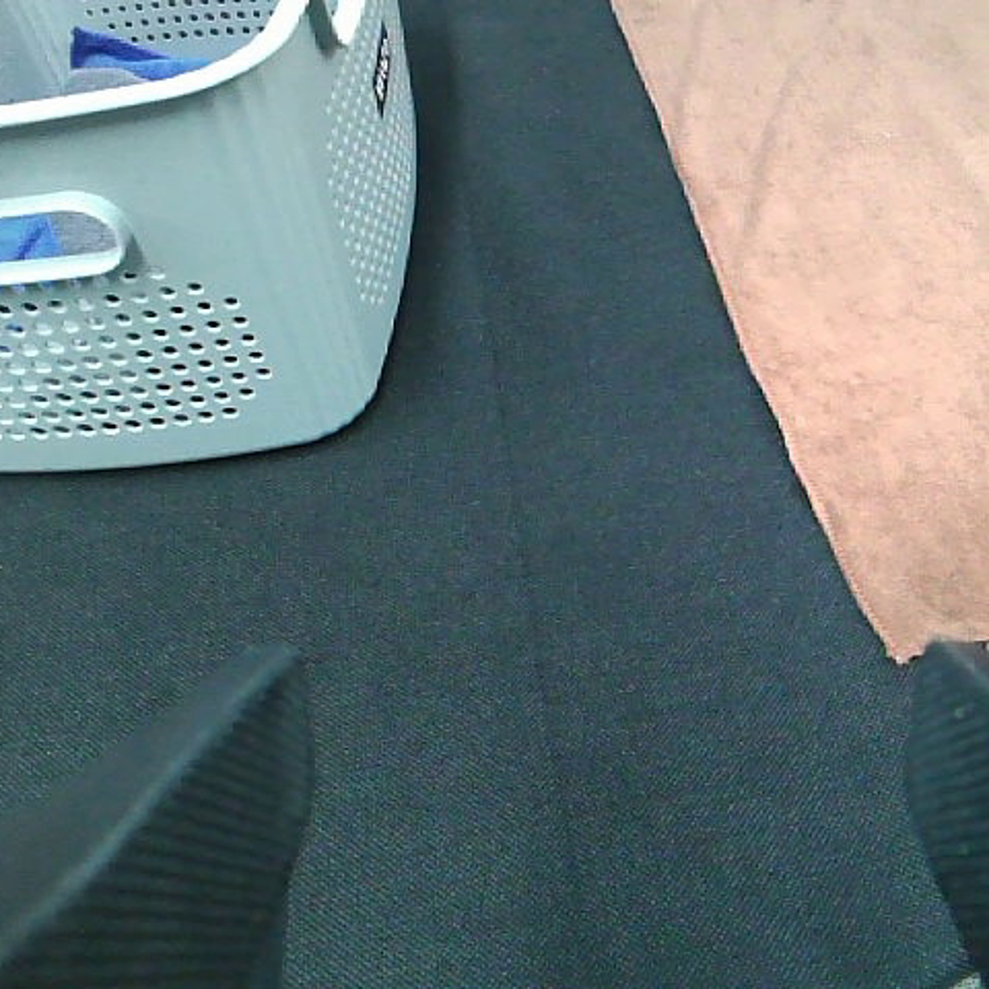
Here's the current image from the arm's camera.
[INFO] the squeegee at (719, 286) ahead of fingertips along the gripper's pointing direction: not in frame
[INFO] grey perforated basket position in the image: (180, 312)
